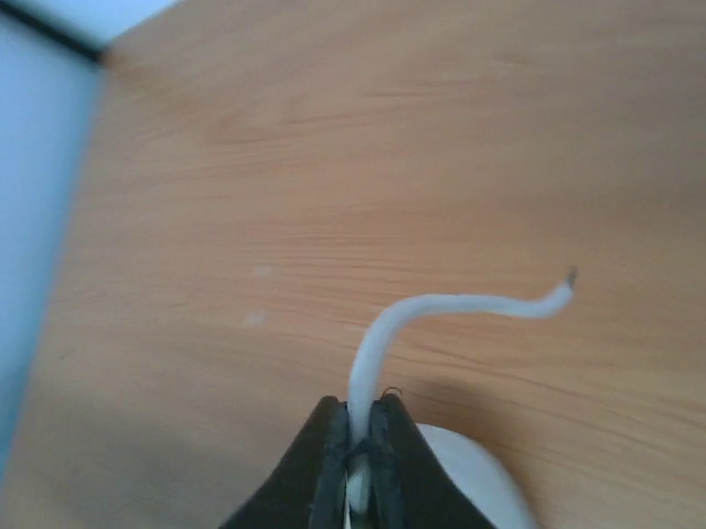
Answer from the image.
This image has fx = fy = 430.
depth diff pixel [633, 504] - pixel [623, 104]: -1.4 inches
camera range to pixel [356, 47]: 14.0 inches
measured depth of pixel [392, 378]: 10.8 inches
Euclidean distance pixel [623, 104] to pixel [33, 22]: 29.4 inches
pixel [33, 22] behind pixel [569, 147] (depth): 14.3 inches
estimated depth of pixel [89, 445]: 18.7 inches
